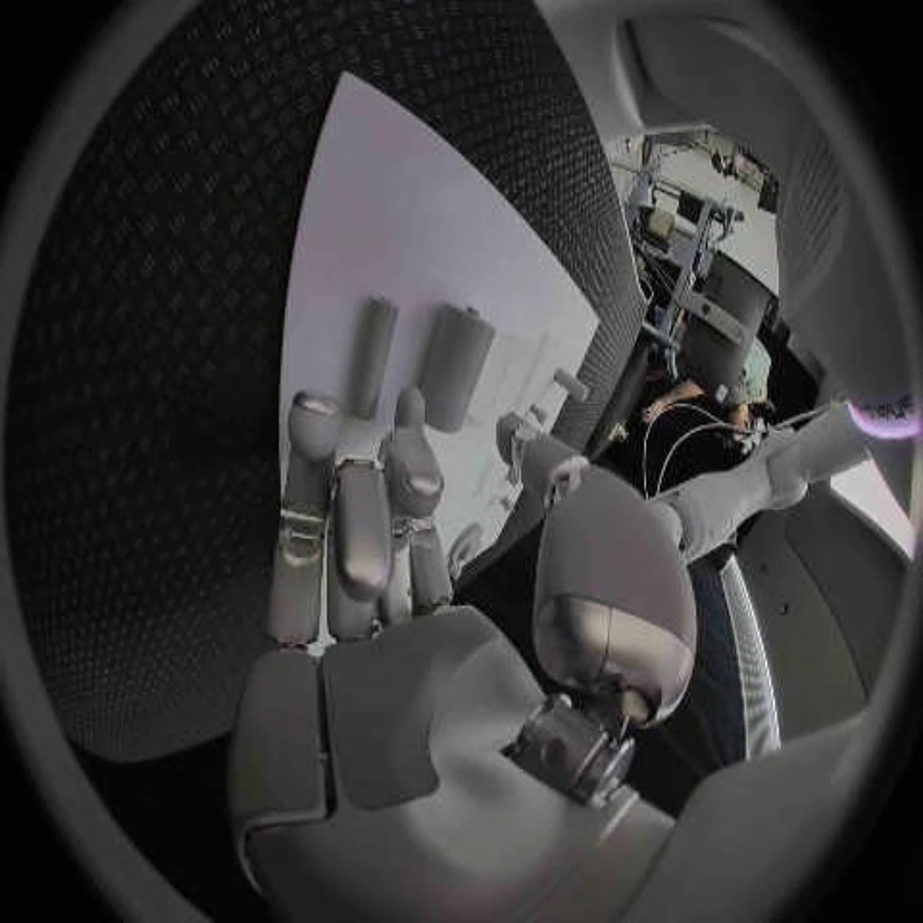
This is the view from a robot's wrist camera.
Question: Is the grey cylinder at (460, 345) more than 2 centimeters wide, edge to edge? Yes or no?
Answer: Yes.

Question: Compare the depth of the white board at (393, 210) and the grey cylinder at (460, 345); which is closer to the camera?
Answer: The white board.

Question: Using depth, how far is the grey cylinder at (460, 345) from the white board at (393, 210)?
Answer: 67 millimeters.

